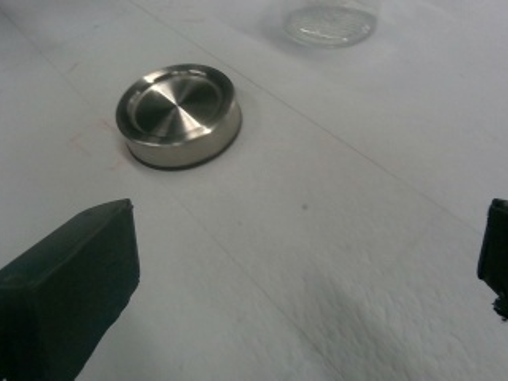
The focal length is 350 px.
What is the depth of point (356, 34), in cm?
26.5
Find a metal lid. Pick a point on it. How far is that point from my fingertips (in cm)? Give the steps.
Where the fingertips would meet: pixel (302, 210), depth ≈ 11.2 cm
Metal lid: pixel (178, 111), depth ≈ 20.1 cm
Forward = object depth - fingertip depth = 20.1 - 11.2 = 8.9 cm
Right of the fingertips ≈ -6.5 cm
Down from the fingertips ≈ -5.2 cm
Straight-line distance = sqrt(forward^2 + right^2 + down^2) = sqrt(8.9^2 + (-6.5)^2 + (-5.2)^2) = 12.2 cm
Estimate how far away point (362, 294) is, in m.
0.15
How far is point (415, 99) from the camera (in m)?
0.22
